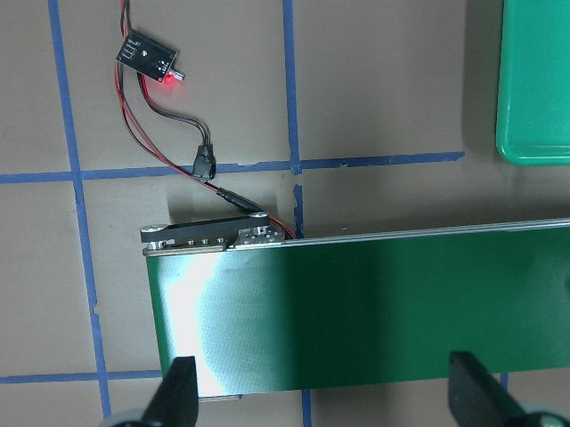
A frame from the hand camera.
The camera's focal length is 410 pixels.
**Question:** Taking 20 centimetres as the threshold, is the spot at pixel (221, 229) beyond it from the camera? Answer yes or no.
**Answer:** yes

**Question:** Taking 60 centimetres as the threshold, is the spot at pixel (231, 379) beyond it from the camera? Answer yes or no.
**Answer:** no

**Question:** Taking 38 centimetres as the threshold, is the spot at pixel (57, 342) beyond it from the camera? Answer yes or no.
**Answer:** yes

**Question:** Taking 100 centimetres as the threshold, is the spot at pixel (476, 75) beyond it from the camera? Answer yes or no.
**Answer:** no

**Question:** Taking 20 centimetres as the threshold, is the spot at pixel (391, 244) beyond it from the camera? Answer yes or no.
**Answer:** yes

**Question:** Taking 50 centimetres as the threshold, is the spot at pixel (199, 324) beyond it from the camera? Answer yes or no.
**Answer:** no

**Question:** Depth to the spot at pixel (179, 349), please. Use cm. Round it. Say it as you would aloud.
**Answer:** forty-one centimetres

